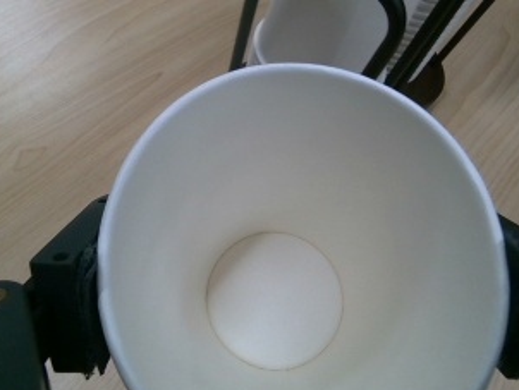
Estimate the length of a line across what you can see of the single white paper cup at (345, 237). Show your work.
Real size ≈ 7.7 cm
Opposite edges: (98, 237), (500, 237)
Size in the image = 500 - 98 = 402 px
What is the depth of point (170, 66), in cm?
26.7
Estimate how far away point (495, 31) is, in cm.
35.9
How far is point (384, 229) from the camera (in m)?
0.10
